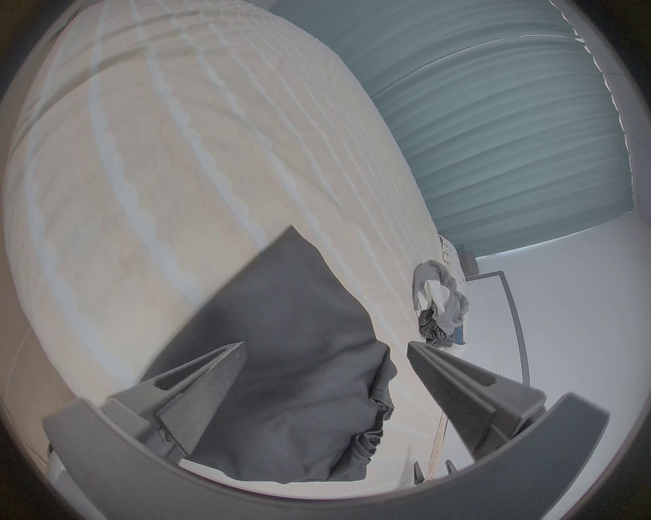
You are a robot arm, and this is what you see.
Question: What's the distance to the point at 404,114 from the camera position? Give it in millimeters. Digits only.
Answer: 1069

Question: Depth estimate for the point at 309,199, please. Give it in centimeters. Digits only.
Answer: 21.8

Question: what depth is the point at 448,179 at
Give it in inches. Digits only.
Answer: 47.0

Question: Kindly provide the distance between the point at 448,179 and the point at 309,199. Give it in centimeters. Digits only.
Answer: 154.8

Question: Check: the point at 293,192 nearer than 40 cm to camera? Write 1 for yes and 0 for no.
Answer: 1

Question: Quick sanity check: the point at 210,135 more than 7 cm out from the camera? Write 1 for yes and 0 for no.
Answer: 1

